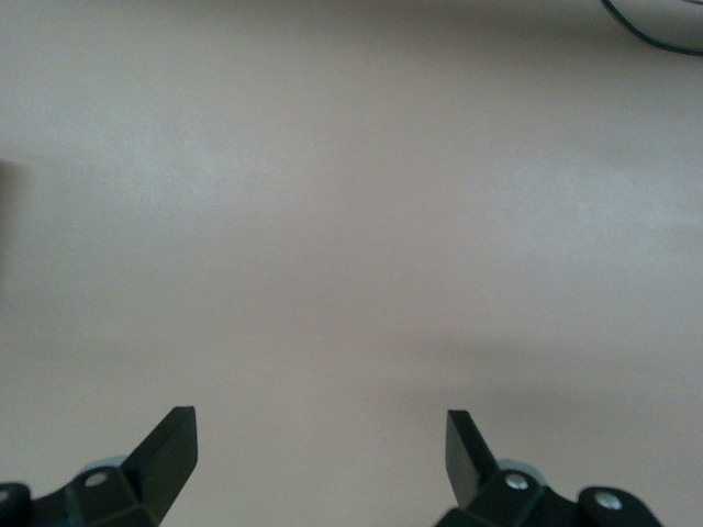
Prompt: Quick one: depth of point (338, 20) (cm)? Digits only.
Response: 52.3

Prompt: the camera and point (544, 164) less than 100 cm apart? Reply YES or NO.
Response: YES

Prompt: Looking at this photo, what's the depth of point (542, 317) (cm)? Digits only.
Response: 55.9

